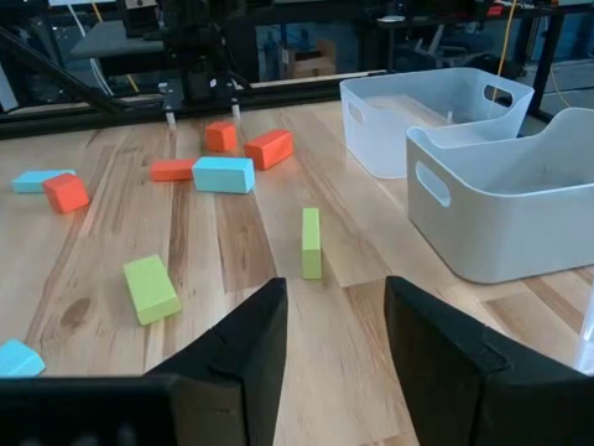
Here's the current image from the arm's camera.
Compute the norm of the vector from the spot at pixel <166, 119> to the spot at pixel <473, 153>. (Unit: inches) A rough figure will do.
20 in
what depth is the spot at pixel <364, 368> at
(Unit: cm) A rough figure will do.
25 cm
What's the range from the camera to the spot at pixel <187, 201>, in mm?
440 mm
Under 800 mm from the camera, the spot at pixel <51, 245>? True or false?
True
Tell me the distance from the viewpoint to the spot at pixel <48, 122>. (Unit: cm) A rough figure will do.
66 cm
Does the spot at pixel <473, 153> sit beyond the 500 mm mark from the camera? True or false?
False
